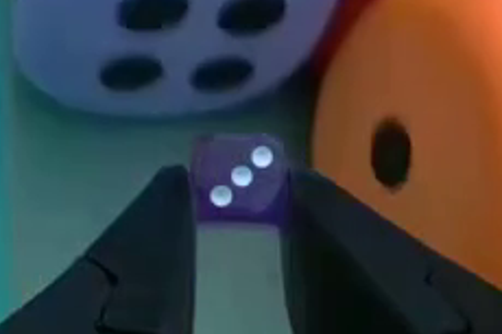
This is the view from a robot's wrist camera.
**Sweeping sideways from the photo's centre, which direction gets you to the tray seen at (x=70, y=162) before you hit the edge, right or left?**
Left.

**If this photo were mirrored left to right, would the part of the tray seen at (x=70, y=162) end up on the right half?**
Yes.

